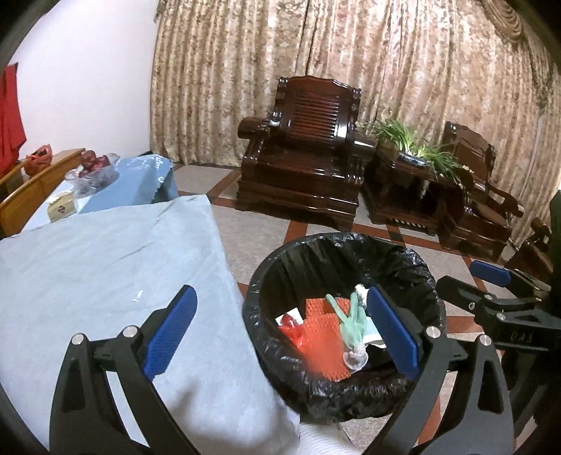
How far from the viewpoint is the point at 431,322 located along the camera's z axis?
10.78 inches

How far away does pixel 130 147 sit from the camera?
1814mm

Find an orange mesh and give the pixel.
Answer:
(323, 347)

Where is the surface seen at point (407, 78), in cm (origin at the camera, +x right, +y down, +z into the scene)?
(111.7, -135.9, 132.6)

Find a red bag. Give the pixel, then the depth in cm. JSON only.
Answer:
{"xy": [293, 329], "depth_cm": 32.7}

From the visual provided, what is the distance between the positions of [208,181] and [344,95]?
55.49 inches

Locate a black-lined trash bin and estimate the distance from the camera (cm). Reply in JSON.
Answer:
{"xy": [337, 242], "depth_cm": 43.4}

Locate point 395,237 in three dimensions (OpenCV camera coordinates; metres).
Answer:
(0.814, 0.053, 1.407)

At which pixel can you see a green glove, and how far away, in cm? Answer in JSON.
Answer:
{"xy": [351, 322], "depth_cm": 35.7}

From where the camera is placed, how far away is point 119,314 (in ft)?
0.833

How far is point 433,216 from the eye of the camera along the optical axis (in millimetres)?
1448

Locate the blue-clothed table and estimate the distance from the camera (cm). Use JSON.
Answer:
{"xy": [105, 263], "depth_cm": 33.2}

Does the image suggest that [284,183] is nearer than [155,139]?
Yes

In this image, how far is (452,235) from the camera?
1.265 metres

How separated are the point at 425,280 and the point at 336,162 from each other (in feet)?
4.349

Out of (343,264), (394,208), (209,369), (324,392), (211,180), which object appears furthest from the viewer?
(211,180)

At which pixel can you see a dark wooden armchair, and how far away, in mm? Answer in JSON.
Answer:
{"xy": [305, 168], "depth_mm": 1293}

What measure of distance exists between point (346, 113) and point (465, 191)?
3.722 ft

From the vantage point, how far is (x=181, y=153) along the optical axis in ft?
7.071

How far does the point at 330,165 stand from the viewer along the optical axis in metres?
1.420

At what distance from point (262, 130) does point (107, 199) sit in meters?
0.975

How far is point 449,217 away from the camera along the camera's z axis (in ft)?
4.333

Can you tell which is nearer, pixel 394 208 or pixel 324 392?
pixel 324 392
